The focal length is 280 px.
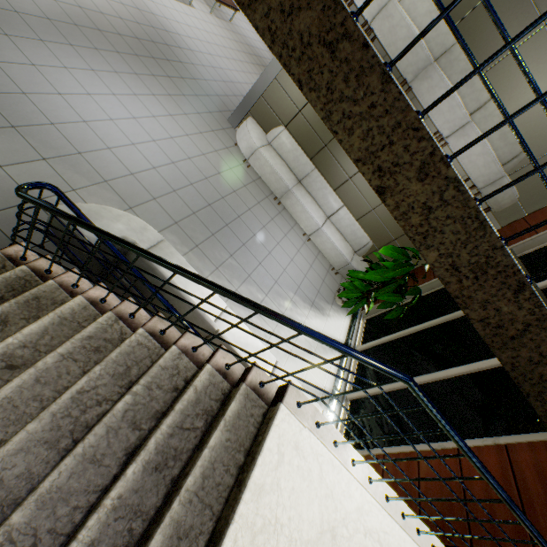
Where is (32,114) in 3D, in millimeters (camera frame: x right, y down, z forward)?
(-3254, -2145, 3871)

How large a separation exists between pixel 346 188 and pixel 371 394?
4.88 metres

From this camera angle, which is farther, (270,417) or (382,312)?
(382,312)

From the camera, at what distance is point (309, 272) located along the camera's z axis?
6886 mm

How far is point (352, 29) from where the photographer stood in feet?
3.56

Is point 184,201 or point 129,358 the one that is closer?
point 129,358

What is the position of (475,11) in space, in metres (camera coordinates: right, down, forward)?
(3.57, -4.62, 4.99)

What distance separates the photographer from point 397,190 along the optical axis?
130 centimetres

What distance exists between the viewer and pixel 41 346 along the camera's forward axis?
7.35ft

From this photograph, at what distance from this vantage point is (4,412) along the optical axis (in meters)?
1.83

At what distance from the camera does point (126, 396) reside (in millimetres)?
2011

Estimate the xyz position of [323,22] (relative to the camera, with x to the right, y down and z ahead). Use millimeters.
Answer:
(196, -979, 1109)

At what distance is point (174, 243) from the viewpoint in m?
4.50

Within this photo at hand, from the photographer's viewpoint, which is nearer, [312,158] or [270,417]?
[270,417]

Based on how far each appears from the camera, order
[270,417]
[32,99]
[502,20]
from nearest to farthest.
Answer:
[270,417], [32,99], [502,20]

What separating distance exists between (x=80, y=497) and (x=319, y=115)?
2.41 m

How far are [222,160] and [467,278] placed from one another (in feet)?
20.2

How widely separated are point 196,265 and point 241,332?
1.48 metres

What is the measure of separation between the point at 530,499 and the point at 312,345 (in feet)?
11.6

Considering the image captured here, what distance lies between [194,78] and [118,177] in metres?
4.75

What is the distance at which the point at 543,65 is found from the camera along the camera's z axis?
16.4 ft

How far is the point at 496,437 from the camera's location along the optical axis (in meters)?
3.20

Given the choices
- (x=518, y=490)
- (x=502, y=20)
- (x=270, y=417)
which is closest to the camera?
(x=270, y=417)
